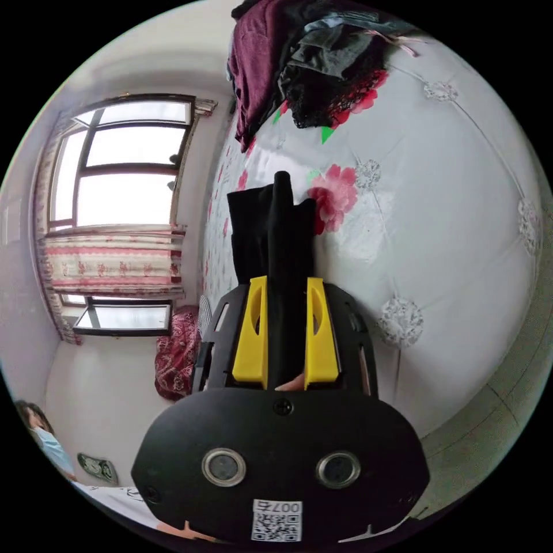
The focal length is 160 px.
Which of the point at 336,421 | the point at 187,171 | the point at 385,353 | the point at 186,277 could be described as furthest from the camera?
the point at 186,277

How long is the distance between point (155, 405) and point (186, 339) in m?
0.88

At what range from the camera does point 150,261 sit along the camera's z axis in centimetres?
152.5

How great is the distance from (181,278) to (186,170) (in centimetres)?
124.3

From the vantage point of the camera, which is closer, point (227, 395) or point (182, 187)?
point (227, 395)

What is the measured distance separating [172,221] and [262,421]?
2.00m

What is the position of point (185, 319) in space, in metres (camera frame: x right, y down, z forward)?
(-1.152, 0.461, 1.788)

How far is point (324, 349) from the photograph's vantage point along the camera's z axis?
0.07m

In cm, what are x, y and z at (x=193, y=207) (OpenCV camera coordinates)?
(-91.4, -80.7, 150.1)

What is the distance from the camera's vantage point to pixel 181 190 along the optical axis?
137.7 centimetres

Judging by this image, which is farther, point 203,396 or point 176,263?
point 176,263

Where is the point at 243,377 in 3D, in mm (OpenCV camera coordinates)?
(-14, 40, 60)

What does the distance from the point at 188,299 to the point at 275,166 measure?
209.3 cm

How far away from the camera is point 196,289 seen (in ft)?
6.26

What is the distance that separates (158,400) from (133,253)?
5.472 feet

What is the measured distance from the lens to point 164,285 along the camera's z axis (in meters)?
1.69

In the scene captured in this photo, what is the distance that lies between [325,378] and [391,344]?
0.234ft

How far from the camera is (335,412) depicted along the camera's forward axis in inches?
1.64

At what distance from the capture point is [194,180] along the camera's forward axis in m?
1.39

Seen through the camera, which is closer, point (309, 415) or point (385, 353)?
point (309, 415)

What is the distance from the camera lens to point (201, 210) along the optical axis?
61.13 inches

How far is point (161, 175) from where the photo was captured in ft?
4.46

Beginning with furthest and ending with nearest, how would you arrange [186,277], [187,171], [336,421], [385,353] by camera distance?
[186,277] → [187,171] → [385,353] → [336,421]
